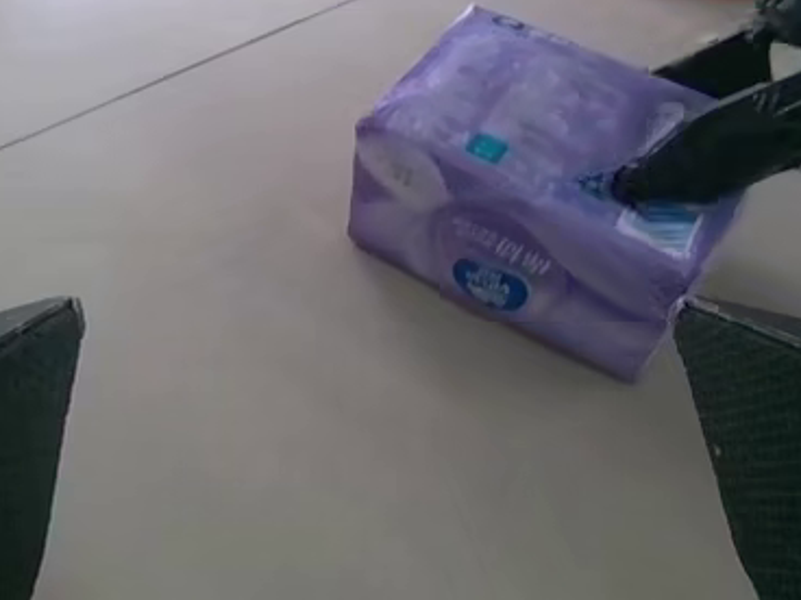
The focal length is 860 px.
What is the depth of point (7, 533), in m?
0.07
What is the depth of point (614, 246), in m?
0.26
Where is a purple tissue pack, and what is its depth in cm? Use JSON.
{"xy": [477, 155], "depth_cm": 27.6}
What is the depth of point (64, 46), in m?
0.40
